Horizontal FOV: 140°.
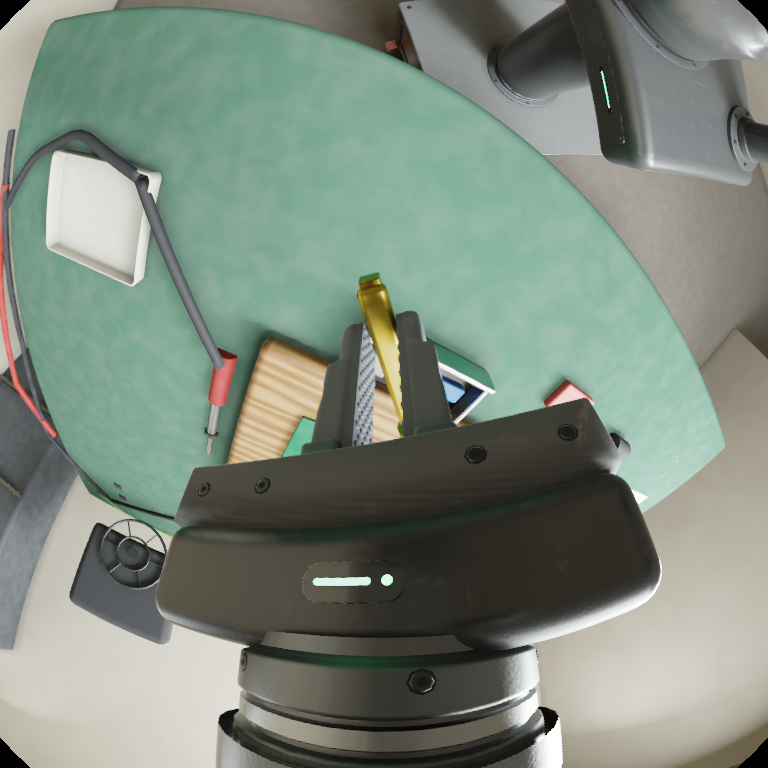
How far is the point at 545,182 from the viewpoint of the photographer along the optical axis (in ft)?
0.897

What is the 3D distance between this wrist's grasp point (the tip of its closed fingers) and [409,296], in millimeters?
240

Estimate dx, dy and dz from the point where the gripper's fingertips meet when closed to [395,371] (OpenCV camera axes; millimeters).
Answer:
(5, 18, 9)

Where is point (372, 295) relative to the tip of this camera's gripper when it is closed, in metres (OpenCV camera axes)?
(-0.006, -0.015, -0.018)

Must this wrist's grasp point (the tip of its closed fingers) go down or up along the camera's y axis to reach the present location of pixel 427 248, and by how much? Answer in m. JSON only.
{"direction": "up", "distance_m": 0.131}

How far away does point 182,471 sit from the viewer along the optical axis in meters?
0.652

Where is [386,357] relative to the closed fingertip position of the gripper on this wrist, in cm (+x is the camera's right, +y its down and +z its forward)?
(0.1, 1.1, 0.4)

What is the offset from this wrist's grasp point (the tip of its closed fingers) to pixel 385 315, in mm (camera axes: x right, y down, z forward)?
(0, -7, -11)

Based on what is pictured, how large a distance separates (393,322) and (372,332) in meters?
0.011

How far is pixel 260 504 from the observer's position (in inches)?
2.60

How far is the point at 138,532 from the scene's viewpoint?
3.455 ft

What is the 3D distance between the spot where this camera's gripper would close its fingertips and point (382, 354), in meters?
0.010

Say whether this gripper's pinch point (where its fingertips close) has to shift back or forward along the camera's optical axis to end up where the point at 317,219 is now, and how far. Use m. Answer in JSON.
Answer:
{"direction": "forward", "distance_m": 0.160}

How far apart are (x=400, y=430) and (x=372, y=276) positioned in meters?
0.097

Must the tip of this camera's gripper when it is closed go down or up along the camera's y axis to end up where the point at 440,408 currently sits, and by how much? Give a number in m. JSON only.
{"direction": "down", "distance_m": 0.031}

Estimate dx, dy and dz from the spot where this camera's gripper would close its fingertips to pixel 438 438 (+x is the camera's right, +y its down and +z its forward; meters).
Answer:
(0.011, 0.036, -0.085)

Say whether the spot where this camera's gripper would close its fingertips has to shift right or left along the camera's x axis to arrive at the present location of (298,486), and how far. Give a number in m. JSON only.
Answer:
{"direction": "left", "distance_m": 0.020}

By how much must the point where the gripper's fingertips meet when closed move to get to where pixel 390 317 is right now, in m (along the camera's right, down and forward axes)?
(0.002, -0.006, -0.010)

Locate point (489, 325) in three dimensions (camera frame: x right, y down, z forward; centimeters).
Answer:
(14.1, -7.8, 40.1)
